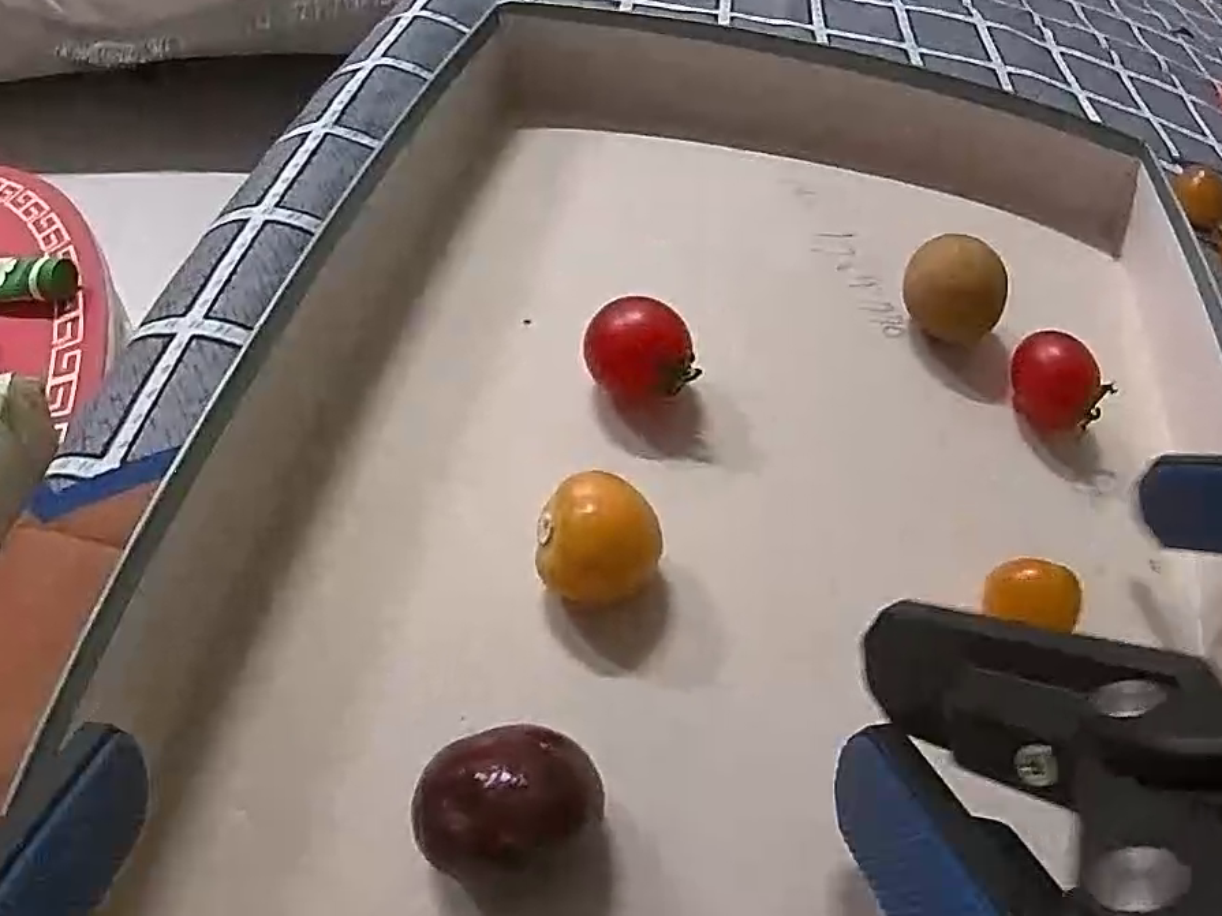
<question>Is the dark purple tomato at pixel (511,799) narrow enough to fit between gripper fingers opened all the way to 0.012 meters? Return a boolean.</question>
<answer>False</answer>
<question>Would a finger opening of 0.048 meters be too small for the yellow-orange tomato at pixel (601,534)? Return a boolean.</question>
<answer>False</answer>
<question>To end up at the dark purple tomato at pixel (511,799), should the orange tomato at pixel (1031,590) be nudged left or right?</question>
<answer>left</answer>
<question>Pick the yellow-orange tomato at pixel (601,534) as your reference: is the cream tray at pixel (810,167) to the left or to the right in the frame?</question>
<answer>right</answer>
